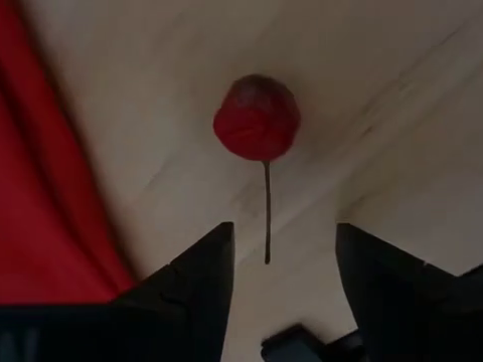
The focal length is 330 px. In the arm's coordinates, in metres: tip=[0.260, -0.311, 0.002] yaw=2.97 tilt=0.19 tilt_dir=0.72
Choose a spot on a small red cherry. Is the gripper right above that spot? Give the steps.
Small red cherry: pixel (257, 118)
Spot straight below the gripper: (287, 221)
Gap right in the image ≈ -0.009 m
Gap up in the image ≈ 0.044 m
Image right, in the arm's axes = (cos(yaw), sin(yaw)) = (cos(2.97), sin(2.97)) = (-0.985, 0.171)
Image up, in the arm's axes = (-sin(yaw), cos(yaw)) = (-0.171, -0.985)
Move = gap right × image right + gap up × image up = -0.009 × (-0.985, 0.171) + 0.044 × (-0.171, -0.985) = (0.001, -0.045) m
Target = tip + move = (0.260, -0.311) + (0.001, -0.045) = (0.261, -0.356) m
Distance to move = √(0.001² + (-0.045)²) = 0.045 m
Lined up (within 0.02 m)? 0.045 ≥ 0.02, so no
